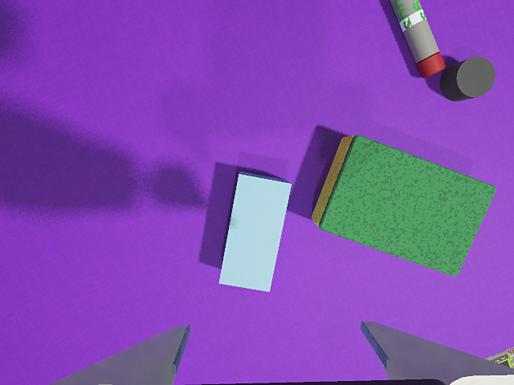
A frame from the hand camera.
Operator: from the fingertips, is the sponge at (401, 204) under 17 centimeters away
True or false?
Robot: True
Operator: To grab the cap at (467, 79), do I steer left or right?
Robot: Right, I think.
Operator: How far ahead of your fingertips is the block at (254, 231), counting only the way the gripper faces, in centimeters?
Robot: About 9.5 centimeters.
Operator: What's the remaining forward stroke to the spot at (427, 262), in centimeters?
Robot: 9.2 centimeters or so.
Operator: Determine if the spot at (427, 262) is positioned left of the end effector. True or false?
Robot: False
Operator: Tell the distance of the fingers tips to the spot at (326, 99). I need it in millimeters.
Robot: My estimate: 179 millimeters.
